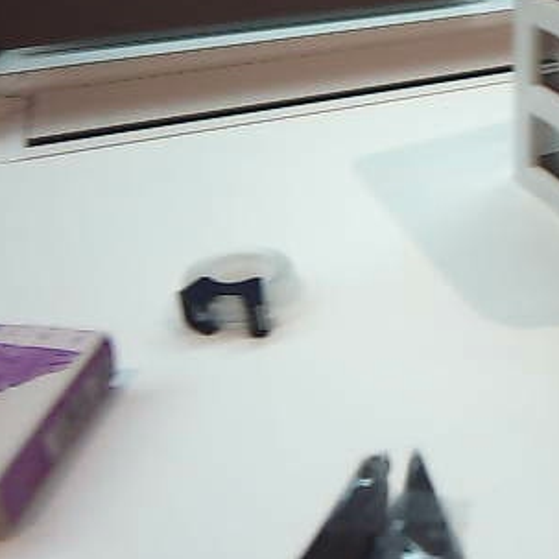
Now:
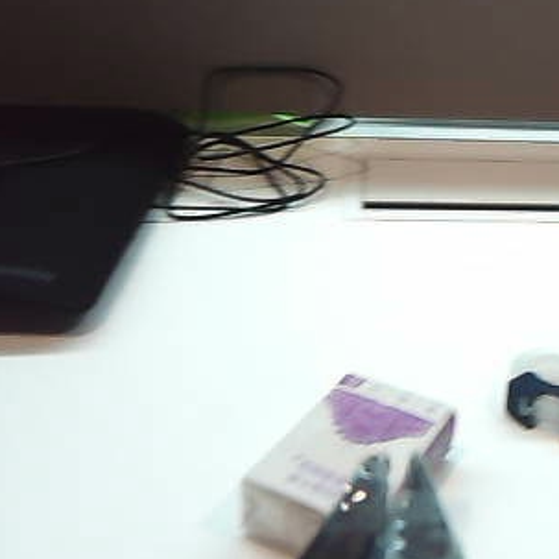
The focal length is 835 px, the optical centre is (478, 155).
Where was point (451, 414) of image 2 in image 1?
[103, 338]
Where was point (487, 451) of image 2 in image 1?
[162, 367]
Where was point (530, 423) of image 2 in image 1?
[209, 328]
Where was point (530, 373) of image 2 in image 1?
[206, 278]
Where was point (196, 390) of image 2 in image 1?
out of view
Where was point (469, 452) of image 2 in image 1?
[142, 373]
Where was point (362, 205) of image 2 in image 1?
[26, 144]
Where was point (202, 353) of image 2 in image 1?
out of view
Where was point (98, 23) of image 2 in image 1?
out of view
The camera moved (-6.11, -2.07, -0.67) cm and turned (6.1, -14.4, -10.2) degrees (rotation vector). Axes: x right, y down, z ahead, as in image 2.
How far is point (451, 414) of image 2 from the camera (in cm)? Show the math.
Match in image 1: (103, 338)
Lens distortion: small
With the camera's turn undone = (103, 338) rotated by (-6.1, 14.4, 10.2) degrees = (295, 367)
Disparity in x = 295 - 451 = -156 px
Pixels from centre = 295 - 478 = -183 px
Depth = (focal length * move right - pixels from centre * move ahead) / disparity = (835 * (-6.11) - (-183) * (-0.67)) / (-156) = (-5101.85 - 122.61) / (-156) = -5224.46 / (-156) = 33.5 cm
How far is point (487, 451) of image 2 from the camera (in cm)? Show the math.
Match in image 1: (162, 367)
Lens distortion: small
With the camera's turn undone = (162, 367) rotated by (-6.1, 14.4, 10.2) degrees = (341, 407)
Disparity in x = 341 - 487 = -146 px
Pixels from centre = 341 - 478 = -137 px
Depth = (focal length * move right - pixels from centre * move ahead) / disparity = (835 * (-6.11) - (-137) * (-0.67)) / (-146) = (-5101.85 - 91.79) / (-146) = -5193.64 / (-146) = 35.6 cm
